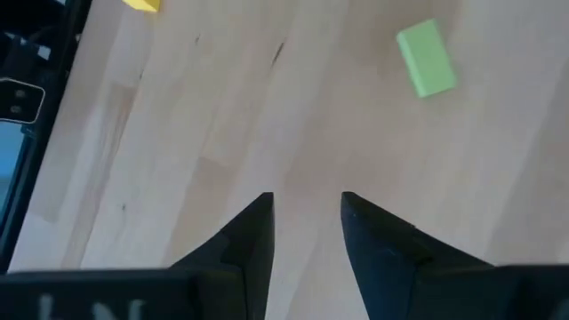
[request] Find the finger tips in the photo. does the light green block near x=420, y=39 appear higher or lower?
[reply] higher
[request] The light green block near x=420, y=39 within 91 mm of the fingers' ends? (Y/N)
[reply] N
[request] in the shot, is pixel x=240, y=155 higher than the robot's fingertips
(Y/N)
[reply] Y
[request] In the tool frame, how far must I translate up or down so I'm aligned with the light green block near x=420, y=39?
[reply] up: 66 mm
